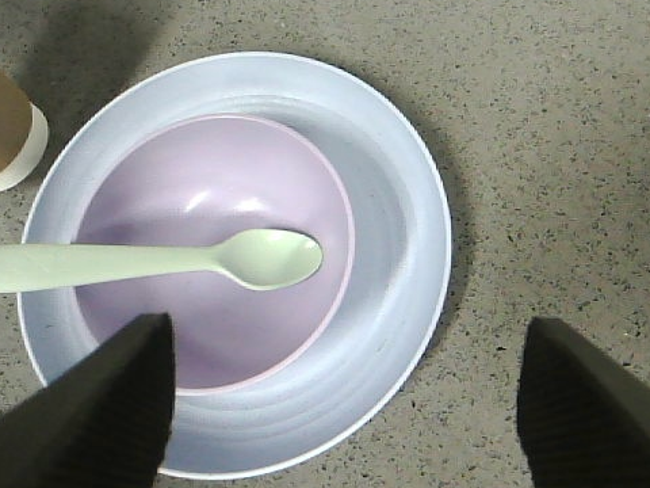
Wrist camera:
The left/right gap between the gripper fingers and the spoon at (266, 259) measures 4.1 cm to the left.
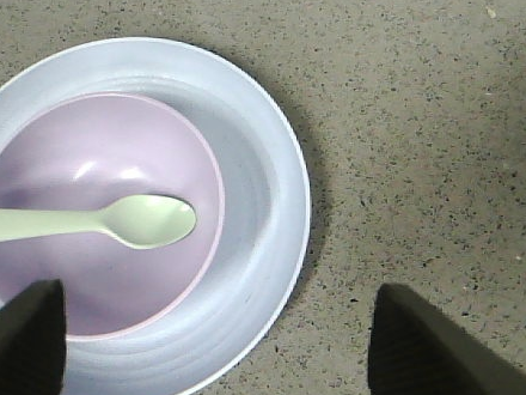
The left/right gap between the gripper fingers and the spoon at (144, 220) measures 4.2 cm to the left.
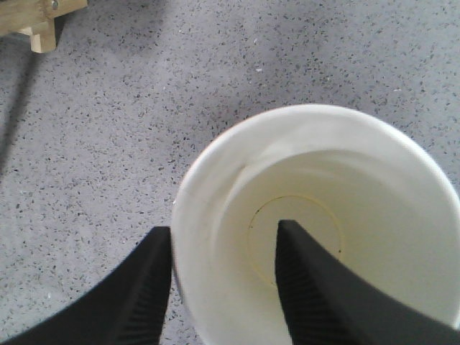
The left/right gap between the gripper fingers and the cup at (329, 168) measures 4.8 cm to the right.
